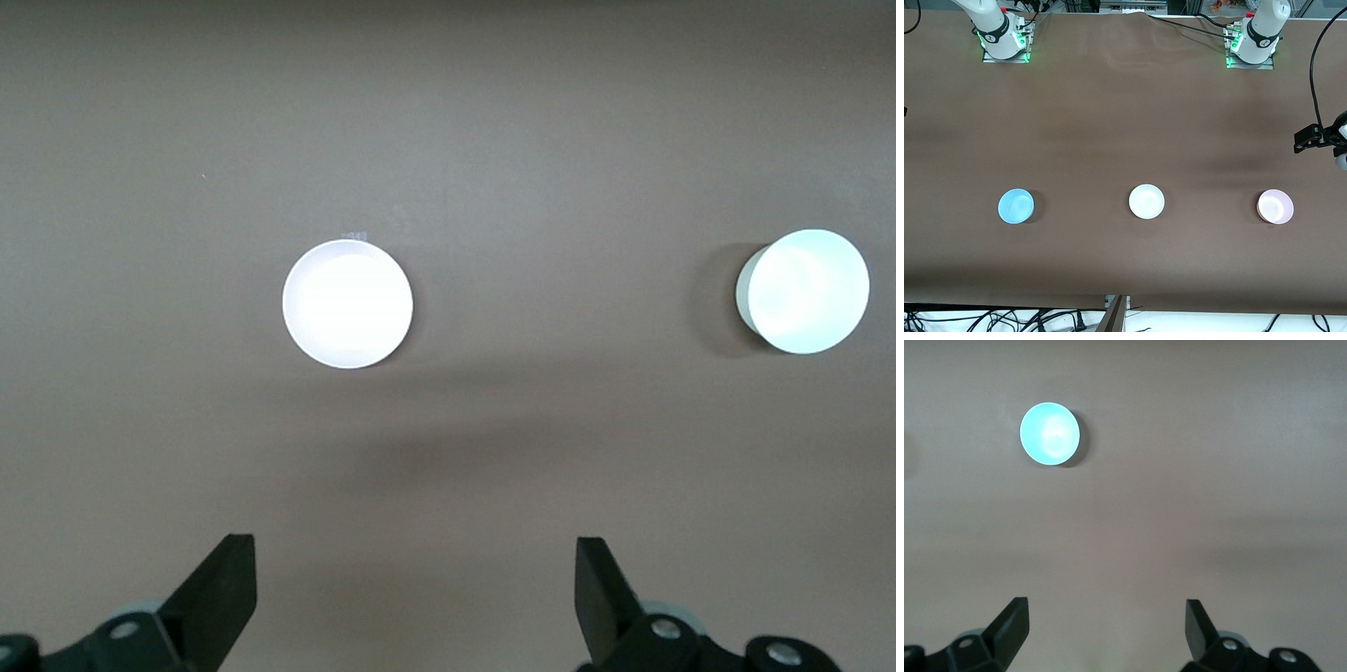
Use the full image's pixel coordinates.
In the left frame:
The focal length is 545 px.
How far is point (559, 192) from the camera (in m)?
0.537
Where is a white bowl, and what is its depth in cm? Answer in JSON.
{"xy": [803, 293], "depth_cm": 54.5}
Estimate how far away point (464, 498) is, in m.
0.568
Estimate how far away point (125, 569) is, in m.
0.565
